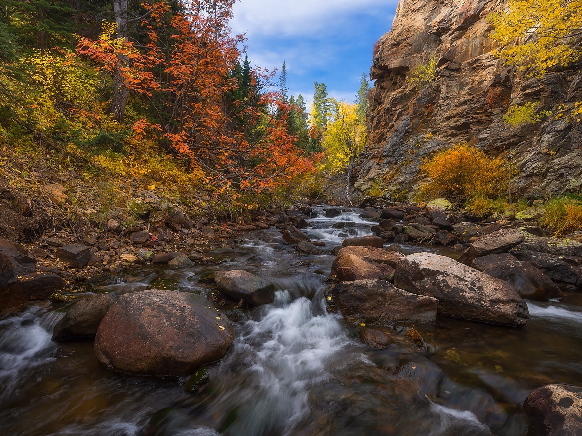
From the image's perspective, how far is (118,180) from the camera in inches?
347

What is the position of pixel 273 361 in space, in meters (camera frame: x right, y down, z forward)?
(-0.26, 2.17, 4.14)

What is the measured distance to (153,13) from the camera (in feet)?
34.7

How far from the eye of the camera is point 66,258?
575cm

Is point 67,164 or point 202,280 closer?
point 202,280

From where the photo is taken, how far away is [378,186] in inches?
929

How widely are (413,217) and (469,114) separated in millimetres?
11114

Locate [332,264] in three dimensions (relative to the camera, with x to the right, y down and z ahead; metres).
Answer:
(1.07, 1.18, 6.97)

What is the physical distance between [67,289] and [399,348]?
5854 mm

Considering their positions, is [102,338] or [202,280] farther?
[202,280]

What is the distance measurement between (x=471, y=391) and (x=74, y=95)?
44.1 ft

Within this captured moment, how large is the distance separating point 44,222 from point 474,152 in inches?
714

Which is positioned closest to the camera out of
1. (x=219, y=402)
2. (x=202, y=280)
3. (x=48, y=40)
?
(x=219, y=402)

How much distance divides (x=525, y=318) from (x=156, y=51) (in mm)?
14808

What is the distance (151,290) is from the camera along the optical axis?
446 cm

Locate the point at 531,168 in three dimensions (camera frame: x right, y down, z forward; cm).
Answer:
(1095, -224, 1235)

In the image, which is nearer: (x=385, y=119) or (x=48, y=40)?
(x=48, y=40)

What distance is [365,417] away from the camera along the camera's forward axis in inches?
116

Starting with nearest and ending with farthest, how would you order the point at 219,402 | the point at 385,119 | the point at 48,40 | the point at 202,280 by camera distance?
the point at 219,402 < the point at 202,280 < the point at 48,40 < the point at 385,119

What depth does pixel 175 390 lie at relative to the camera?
11.0 feet

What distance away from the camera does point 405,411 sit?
3017 mm

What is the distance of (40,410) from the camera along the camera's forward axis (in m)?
3.02

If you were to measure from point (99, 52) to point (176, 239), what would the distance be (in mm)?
5538
